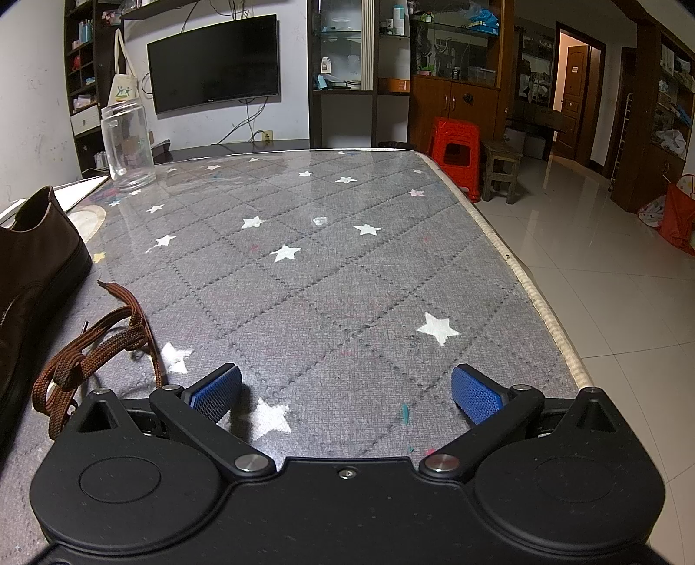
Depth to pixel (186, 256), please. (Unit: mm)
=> ~233 millimeters.
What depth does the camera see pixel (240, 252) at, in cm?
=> ~23.7 centimeters.
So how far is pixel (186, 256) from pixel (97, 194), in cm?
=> ~33.5 centimeters.
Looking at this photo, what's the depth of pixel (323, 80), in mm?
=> ~1552 millimeters.
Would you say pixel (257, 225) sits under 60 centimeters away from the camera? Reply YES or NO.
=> YES.
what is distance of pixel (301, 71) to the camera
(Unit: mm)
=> ~1782 millimeters.
